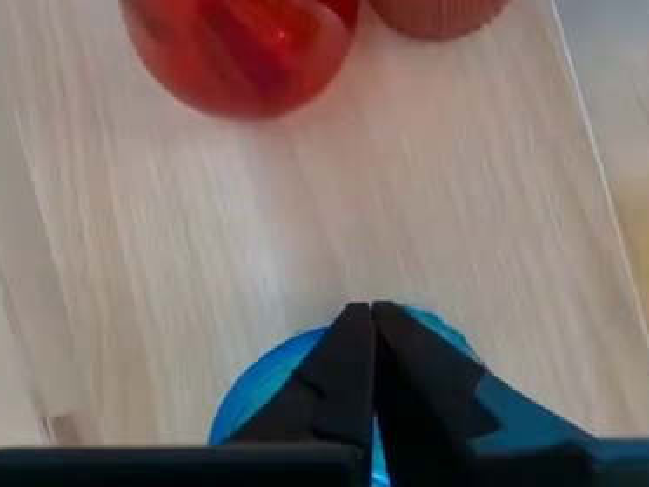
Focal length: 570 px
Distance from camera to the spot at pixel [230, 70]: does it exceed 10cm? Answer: Yes.
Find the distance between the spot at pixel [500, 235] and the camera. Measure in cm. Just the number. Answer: 18.2
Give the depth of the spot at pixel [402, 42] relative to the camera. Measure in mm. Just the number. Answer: 184
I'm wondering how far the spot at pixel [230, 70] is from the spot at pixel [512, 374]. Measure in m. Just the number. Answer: 0.129
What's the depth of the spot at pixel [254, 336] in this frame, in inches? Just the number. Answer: 8.0
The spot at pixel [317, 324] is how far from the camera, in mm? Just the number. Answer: 198
